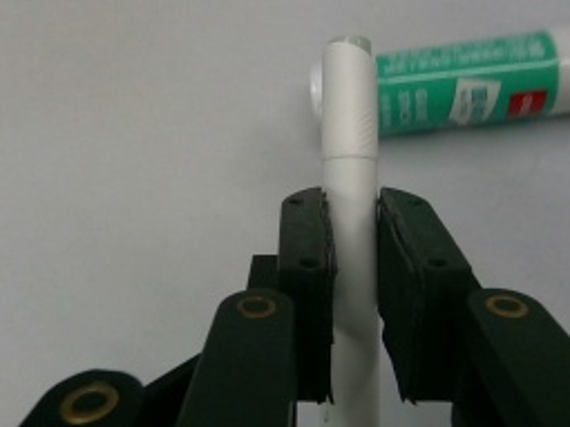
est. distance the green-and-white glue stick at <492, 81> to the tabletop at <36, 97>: 6.6 inches
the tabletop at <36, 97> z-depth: 7.6 inches
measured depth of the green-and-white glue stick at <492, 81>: 5.3 inches
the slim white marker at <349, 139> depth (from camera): 3.8 inches
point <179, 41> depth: 7.3 inches
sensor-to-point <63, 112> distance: 7.4 inches
